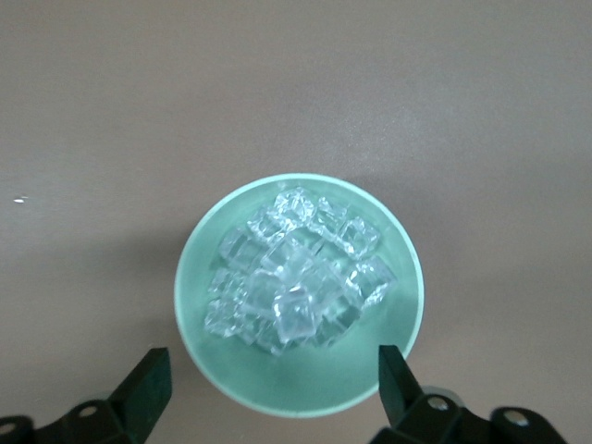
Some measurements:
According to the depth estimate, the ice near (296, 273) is 214 millimetres from the camera.
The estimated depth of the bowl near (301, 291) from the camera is 215 millimetres.
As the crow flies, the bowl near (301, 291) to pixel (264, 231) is 42 millimetres.
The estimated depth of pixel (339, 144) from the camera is 236 millimetres.
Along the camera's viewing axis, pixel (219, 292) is 216 millimetres out.
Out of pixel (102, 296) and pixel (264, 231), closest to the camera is pixel (264, 231).
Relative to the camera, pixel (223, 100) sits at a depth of 235 millimetres.
